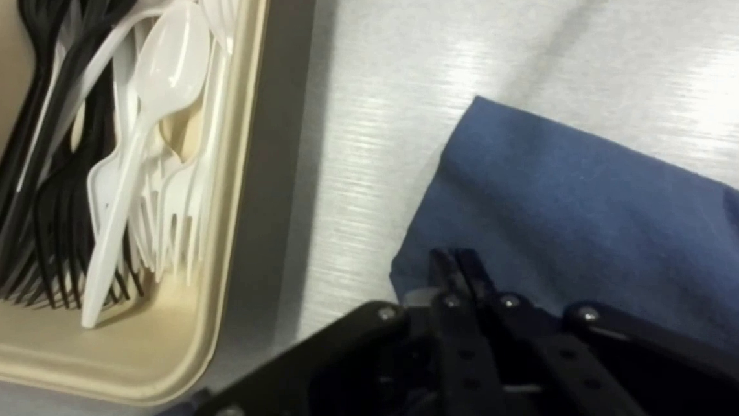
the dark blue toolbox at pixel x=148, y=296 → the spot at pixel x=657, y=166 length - dark blue toolbox not found
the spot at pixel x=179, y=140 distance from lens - 199mm
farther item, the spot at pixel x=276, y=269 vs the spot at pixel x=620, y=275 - the spot at pixel x=276, y=269
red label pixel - not found
